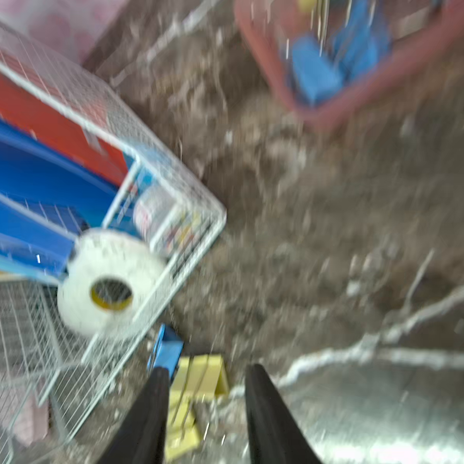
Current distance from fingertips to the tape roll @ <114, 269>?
Around 6.7 inches, I'd say.
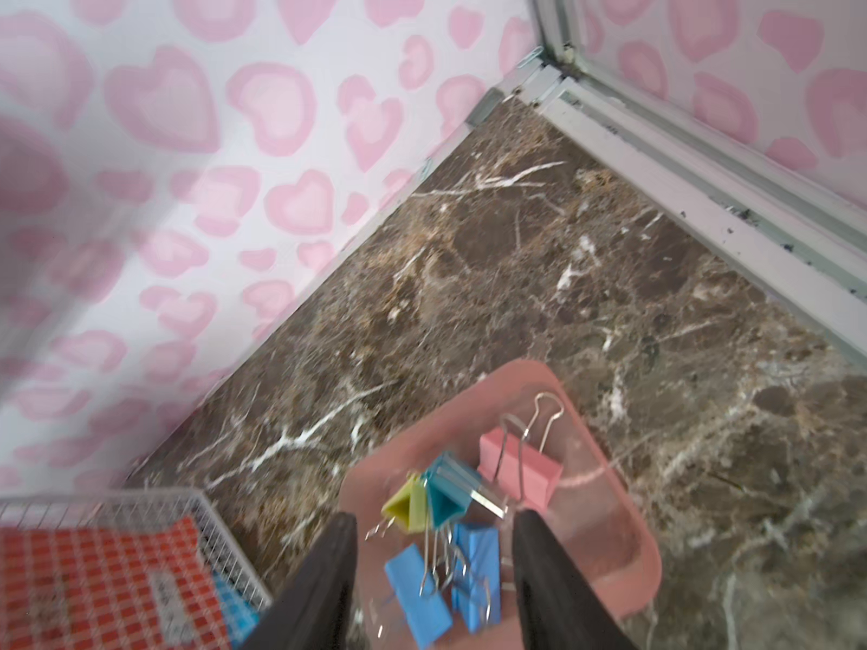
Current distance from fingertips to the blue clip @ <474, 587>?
Around 6.8 inches, I'd say.
